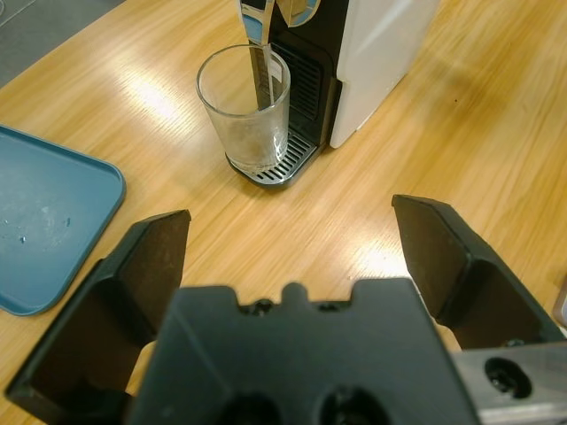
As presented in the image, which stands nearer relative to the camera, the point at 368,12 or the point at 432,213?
the point at 432,213

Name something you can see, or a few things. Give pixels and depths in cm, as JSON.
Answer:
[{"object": "tray", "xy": [45, 226], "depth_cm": 27.1}]

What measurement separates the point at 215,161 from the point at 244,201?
61mm

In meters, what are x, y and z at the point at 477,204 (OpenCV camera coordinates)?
(0.206, -0.028, 0.287)

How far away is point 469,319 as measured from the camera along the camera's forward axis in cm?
8.0

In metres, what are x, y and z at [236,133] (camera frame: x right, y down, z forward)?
(-0.043, -0.079, 0.214)

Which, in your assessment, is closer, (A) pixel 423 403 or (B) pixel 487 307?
(A) pixel 423 403

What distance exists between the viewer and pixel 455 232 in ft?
0.266

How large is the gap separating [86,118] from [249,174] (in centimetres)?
23.1

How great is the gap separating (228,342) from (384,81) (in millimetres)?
318

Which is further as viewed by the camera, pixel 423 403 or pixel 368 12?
pixel 368 12

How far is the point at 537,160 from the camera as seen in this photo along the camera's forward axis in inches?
12.08

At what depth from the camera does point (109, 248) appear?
0.266 meters

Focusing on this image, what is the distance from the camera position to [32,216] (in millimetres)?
275

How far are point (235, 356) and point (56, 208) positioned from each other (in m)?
0.336

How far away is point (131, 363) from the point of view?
80mm

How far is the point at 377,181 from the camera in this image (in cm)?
29.6

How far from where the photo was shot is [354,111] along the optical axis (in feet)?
0.880
